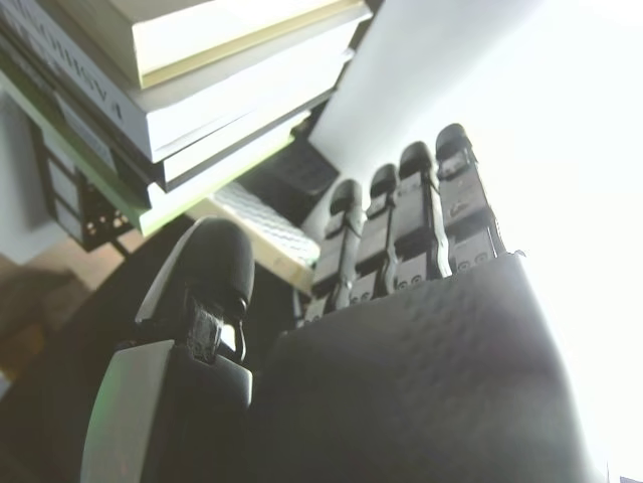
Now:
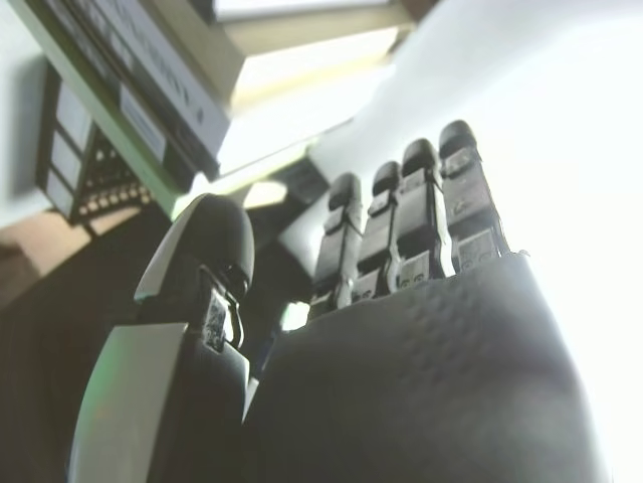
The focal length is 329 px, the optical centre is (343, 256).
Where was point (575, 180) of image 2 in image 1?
[625, 120]
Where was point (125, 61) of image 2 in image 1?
[50, 66]
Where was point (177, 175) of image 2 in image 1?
[136, 189]
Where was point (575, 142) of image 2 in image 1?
[619, 72]
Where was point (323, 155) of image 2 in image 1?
[325, 140]
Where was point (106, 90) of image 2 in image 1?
[48, 102]
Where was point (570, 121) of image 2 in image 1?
[609, 46]
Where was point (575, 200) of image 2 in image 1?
[627, 146]
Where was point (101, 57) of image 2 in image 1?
[32, 68]
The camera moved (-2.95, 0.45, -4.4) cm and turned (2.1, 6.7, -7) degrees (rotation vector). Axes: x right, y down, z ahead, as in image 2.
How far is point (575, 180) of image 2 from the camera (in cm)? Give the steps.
In image 1: (625, 120)
Lens distortion: small
Without the rotation = (625, 120) rotated by (-2.1, -6.7, 7) degrees = (573, 174)
Disparity in y = 174 - 180 = -6 px, too small to triangulate
Depth by eye ≈ 35.5 cm
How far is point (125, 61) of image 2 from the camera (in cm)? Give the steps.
In image 1: (50, 66)
Lens distortion: too large to triangulate
Depth by eye ≈ 20.5 cm
